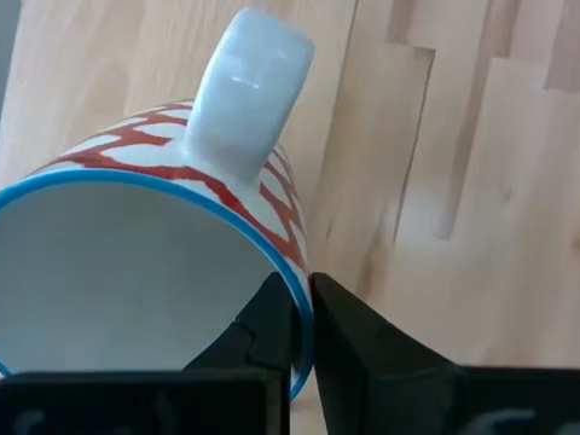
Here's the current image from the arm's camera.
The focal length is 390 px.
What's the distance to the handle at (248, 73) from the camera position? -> Approx. 8.1 centimeters
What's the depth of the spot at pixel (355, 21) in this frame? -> Approx. 35.1 centimeters
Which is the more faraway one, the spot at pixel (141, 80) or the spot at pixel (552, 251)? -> The spot at pixel (552, 251)
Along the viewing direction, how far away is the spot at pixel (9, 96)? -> Approx. 22.5 centimeters
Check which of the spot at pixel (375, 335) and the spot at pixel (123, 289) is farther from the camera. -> The spot at pixel (123, 289)
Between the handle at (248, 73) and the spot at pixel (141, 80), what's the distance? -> Approx. 16.1 centimeters
